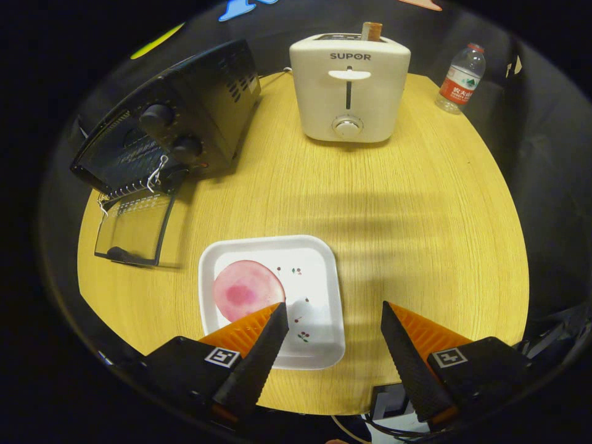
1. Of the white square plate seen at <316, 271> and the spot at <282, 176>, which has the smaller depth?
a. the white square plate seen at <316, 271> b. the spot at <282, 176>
a
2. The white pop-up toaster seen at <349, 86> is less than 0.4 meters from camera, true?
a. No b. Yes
b
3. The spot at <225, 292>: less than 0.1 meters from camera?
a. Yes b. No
b
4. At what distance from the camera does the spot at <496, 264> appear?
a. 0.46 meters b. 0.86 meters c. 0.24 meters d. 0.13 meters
d
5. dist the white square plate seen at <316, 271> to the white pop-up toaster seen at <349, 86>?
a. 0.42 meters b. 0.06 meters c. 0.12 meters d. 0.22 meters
d
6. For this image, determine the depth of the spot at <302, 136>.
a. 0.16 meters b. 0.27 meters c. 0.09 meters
b
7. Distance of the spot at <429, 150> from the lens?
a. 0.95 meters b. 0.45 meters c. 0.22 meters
c
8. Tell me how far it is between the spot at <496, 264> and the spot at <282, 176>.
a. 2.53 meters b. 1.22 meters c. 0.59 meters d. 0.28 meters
d
